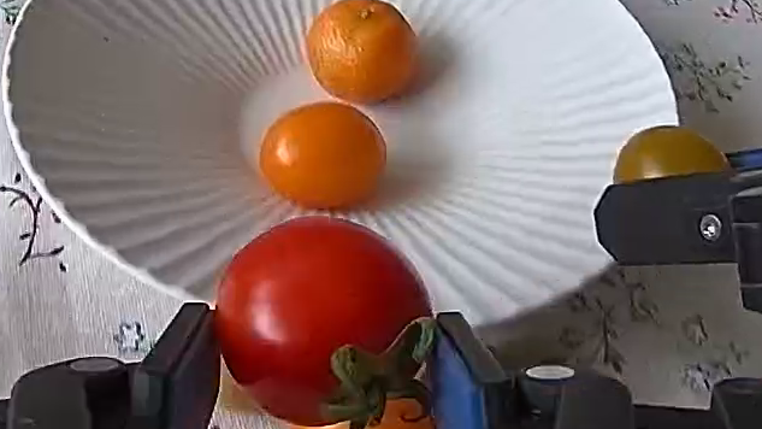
(1) If you scatter-plot the objects' pixel coordinates on matplotlib's default y-up axes without inverting them, which of the orange tomato at column 324, row 153 or the red tomato at column 318, row 284 is plotted higher?
[A] the red tomato
[B] the orange tomato
Solution: [A]
(2) If the true camera distance of the red tomato at column 318, row 284 were mistakenly recorded as the distance of the orange tomato at column 324, row 153, would the recorded value for the orange tomato at column 324, row 153 be too high or too low?
[A] too high
[B] too low
Solution: [B]
